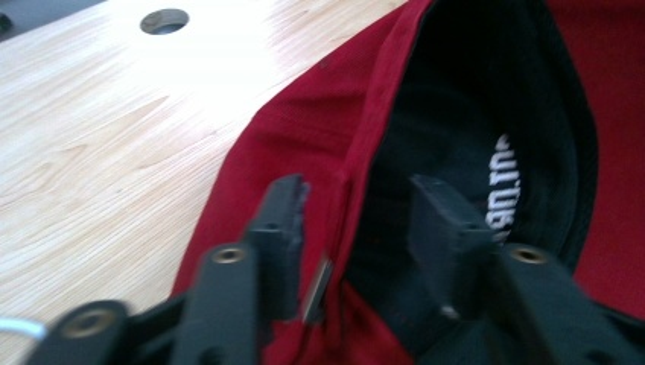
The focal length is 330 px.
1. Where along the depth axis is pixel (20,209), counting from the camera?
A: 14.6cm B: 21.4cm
B
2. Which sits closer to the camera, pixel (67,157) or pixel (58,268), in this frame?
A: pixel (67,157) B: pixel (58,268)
B
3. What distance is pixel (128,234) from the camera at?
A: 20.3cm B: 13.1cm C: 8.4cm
A
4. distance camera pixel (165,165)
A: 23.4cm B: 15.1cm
A
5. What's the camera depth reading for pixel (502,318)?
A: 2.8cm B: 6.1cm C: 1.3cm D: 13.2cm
B
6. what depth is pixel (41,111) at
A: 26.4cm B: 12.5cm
A
